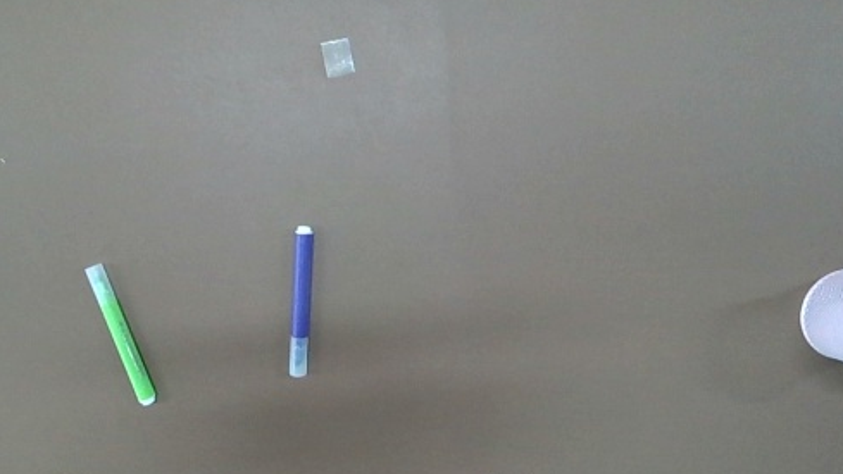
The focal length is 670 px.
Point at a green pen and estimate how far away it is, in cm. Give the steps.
Pixel: (121, 335)
Edge pixels: (92, 265), (150, 404)
Span in the image = √((150 − 92)² + (404 − 265)²) = 151 px
Actual span ≈ 13.1 cm
Distance from the camera = focal length × actual span / span in the image = 670 × 13.1 / 151 = 58.1 cm
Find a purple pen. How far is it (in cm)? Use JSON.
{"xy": [302, 302], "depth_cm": 58.0}
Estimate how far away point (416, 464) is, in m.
0.602
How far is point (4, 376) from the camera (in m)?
0.592
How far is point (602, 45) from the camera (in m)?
0.553
